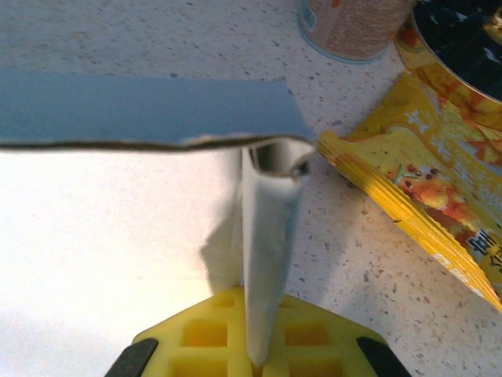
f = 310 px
> Relative to my gripper, is the golden-yellow snack packet located at [427, 164] on the left or the right?
Right, judging by the image.
> Would you say the small can located at [349, 31] is left or right of the gripper?
Right, as far as I can tell.
> How far is the golden-yellow snack packet located at [427, 164] from me, looking through this camera?
Roughly 149 mm.
> up or down in the picture so the gripper points at the small can located at [349, 31]
It's up.
